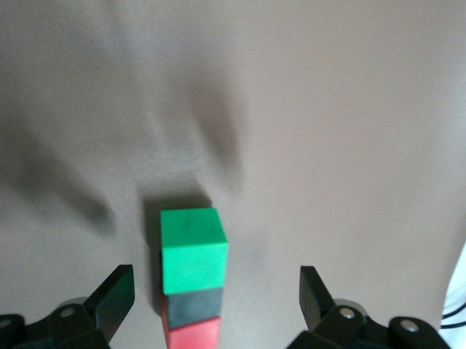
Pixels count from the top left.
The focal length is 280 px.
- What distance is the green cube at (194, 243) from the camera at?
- Roughly 142 millimetres from the viewpoint.
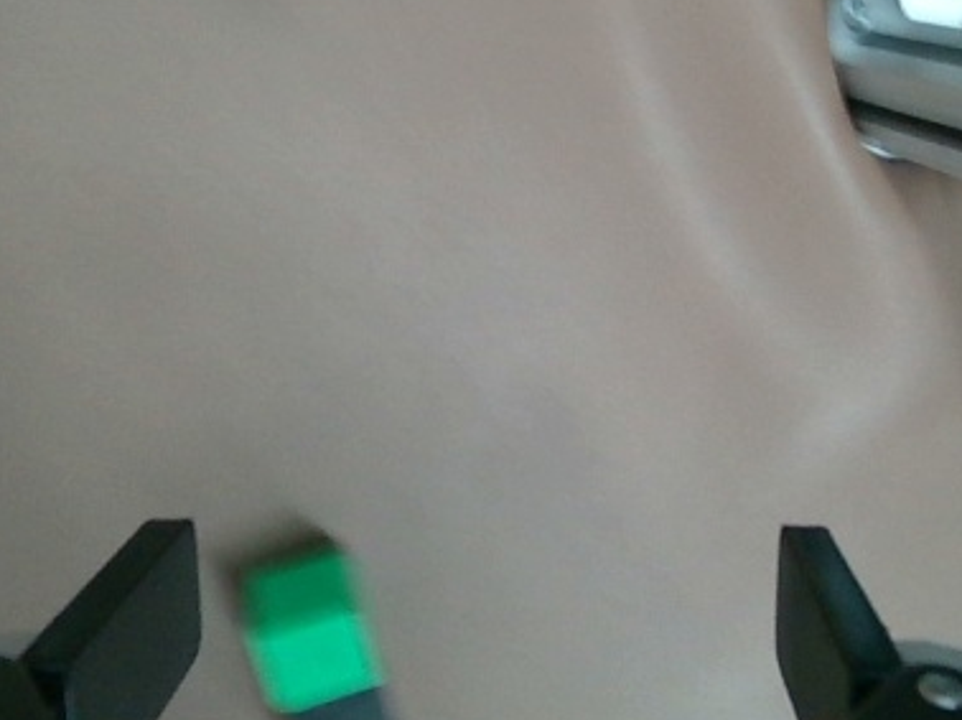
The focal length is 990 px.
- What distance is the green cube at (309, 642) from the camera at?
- Roughly 338 millimetres from the viewpoint.
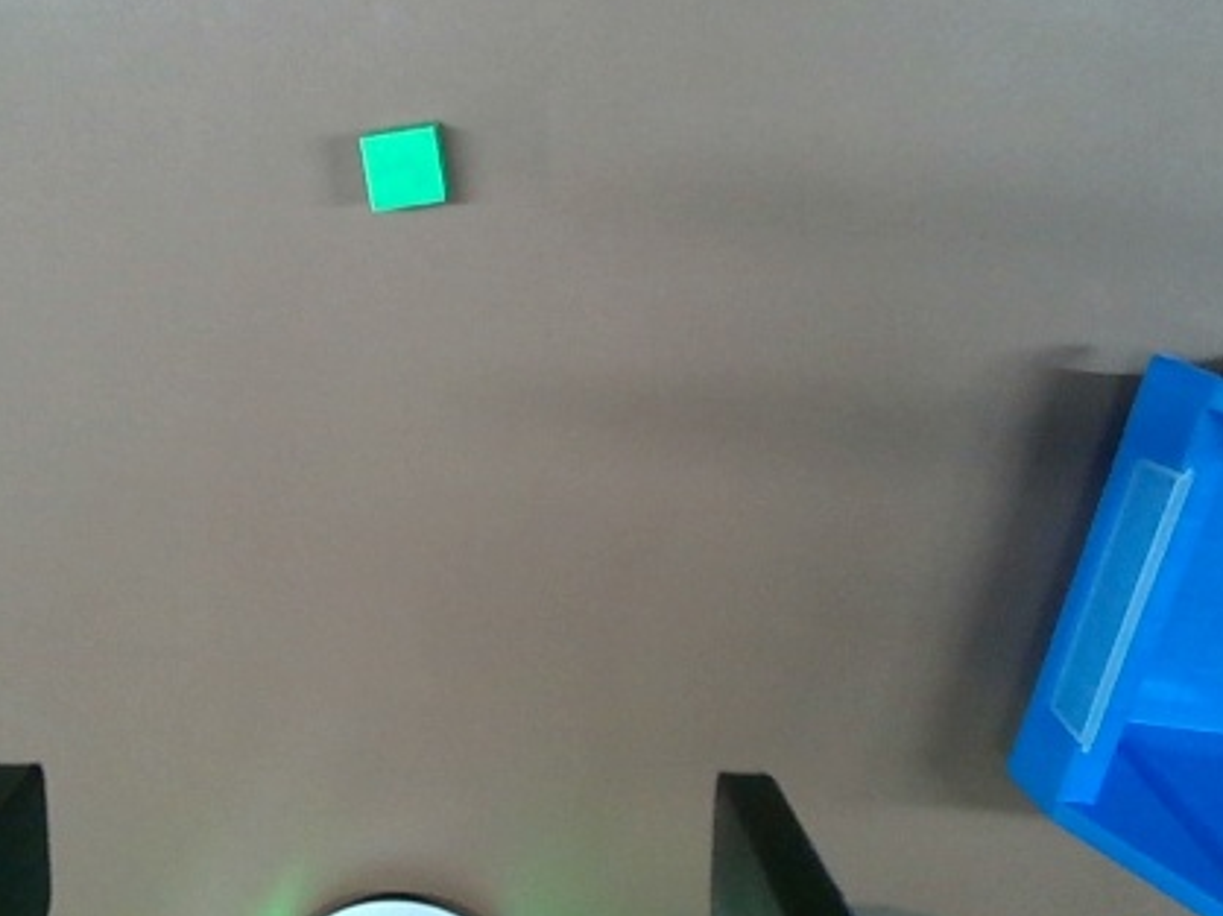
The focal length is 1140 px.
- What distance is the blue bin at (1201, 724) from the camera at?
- Roughly 643 millimetres from the viewpoint.
